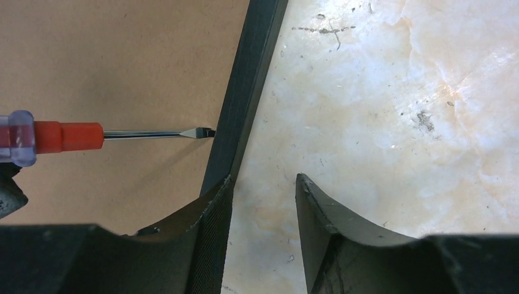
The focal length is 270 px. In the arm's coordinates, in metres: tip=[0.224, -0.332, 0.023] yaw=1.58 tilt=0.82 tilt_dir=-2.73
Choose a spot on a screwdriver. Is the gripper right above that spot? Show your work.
Screwdriver: pixel (31, 138)
Going straight down, the gripper lands at: (270, 177)
Gap right in the image ≈ -0.056 m
Gap up in the image ≈ 0.029 m
Image right, in the arm's axes = (cos(yaw), sin(yaw)) = (cos(1.58), sin(1.58)) = (-0.009, 1.000)
Image up, in the arm's axes = (-sin(yaw), cos(yaw)) = (-1.000, -0.009)
Move = gap right × image right + gap up × image up = -0.056 × (-0.009, 1.000) + 0.029 × (-1.000, -0.009) = (-0.028, -0.056) m
Goal = tip + move = (0.224, -0.332) + (-0.028, -0.056) = (0.196, -0.388) m
Distance to move = √((-0.028)² + (-0.056)²) = 0.063 m
Lined up (within 0.02 m)? 0.063 ≥ 0.02, so no
